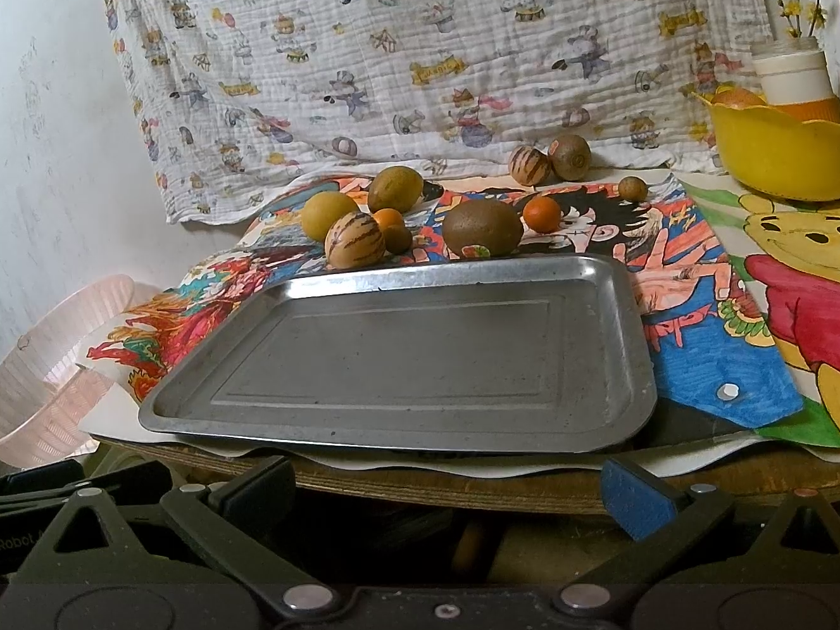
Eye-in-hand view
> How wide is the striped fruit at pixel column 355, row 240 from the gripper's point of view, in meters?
About 0.053 m
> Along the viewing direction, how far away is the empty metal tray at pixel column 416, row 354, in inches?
About 11.5 in
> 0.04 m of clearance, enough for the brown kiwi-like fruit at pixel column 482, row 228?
No
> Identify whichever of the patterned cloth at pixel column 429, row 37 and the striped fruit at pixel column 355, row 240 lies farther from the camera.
The patterned cloth
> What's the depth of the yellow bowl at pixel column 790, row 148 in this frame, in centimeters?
About 32.7 cm
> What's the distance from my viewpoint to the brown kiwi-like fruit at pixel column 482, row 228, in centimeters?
About 35.3 cm
